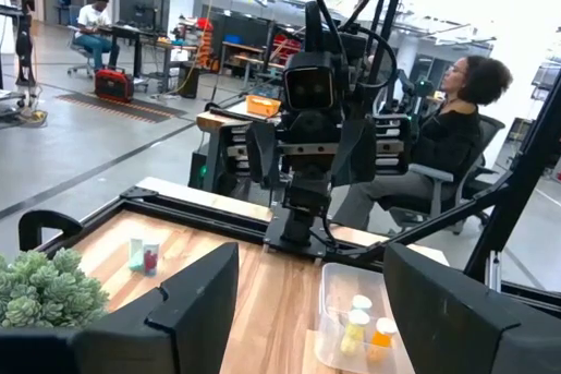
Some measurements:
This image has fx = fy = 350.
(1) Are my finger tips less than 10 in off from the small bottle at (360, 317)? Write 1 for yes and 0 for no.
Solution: 0
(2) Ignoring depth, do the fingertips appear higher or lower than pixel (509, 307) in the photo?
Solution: higher
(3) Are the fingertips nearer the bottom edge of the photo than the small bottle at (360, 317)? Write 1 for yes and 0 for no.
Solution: 0
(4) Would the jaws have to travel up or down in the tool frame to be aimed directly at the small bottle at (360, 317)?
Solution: down
